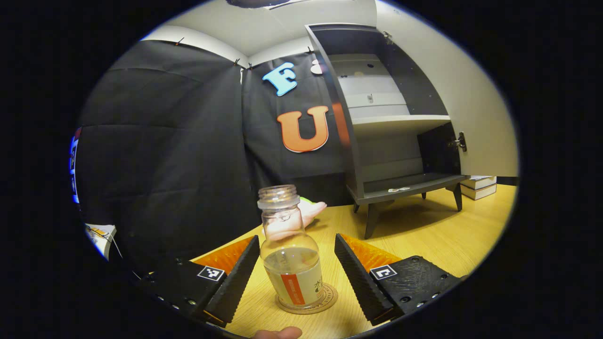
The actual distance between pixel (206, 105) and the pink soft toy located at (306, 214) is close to 877 mm.
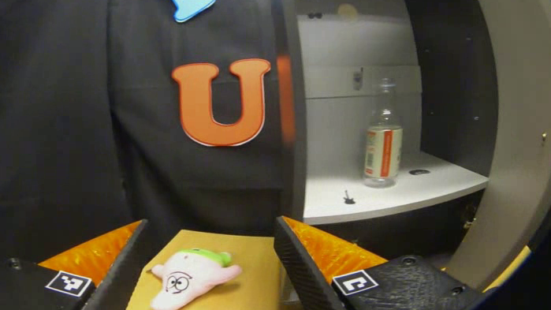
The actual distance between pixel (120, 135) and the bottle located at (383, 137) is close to 816 mm.
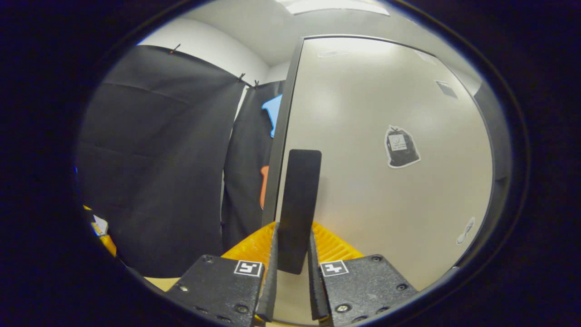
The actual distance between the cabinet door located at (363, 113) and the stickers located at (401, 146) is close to 63 mm.
